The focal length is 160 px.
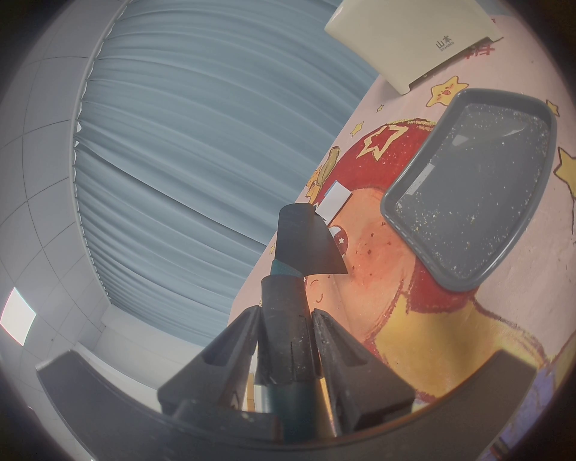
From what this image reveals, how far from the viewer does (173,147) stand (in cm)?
78.4

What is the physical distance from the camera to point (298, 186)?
947 mm

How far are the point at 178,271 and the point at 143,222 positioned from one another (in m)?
0.57

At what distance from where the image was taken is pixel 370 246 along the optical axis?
0.14m

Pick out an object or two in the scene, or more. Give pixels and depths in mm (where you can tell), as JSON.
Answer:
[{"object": "knife", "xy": [305, 241], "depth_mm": 138}, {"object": "plate", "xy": [474, 185]}]

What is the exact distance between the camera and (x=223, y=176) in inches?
36.26

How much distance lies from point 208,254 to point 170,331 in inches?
91.90

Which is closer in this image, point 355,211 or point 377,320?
point 377,320

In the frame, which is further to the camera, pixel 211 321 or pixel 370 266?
pixel 211 321

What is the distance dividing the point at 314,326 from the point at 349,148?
319 mm

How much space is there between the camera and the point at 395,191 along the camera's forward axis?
12.4 centimetres

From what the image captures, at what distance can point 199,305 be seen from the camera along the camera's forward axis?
5.197ft

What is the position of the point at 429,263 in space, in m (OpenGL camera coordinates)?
(0.087, -0.021, -0.073)

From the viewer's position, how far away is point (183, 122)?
70.2 cm

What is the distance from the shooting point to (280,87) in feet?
2.11

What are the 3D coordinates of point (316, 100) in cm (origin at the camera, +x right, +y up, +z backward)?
(16.1, 70.3, -68.7)

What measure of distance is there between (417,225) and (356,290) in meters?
0.08
